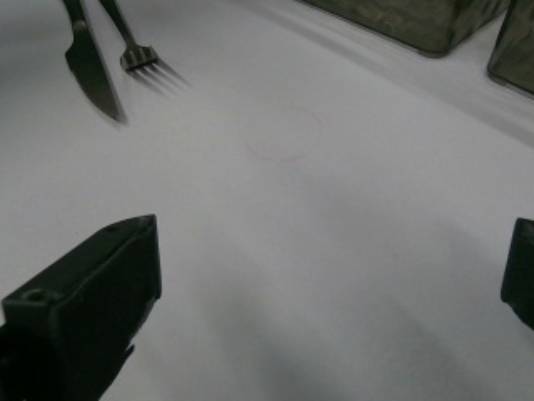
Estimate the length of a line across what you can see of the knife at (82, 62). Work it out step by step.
Physical size ≈ 2.0 cm
Edge pixels: (71, 67), (99, 57)
Size in pixels = √((99 - 71)² + (67 - 57)²) = 30 px
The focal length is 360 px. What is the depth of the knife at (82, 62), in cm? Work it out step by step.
Distance = focal length × physical size / size in pixels = 360 × 2.0 / 30 = 24.0 cm
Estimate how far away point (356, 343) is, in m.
0.12
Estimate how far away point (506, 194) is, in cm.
14.7
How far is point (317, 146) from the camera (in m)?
0.17
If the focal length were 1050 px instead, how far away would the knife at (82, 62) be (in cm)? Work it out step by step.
Distance = focal length × physical size / size in pixels = 1050 × 2.0 / 30 = 70.0 cm
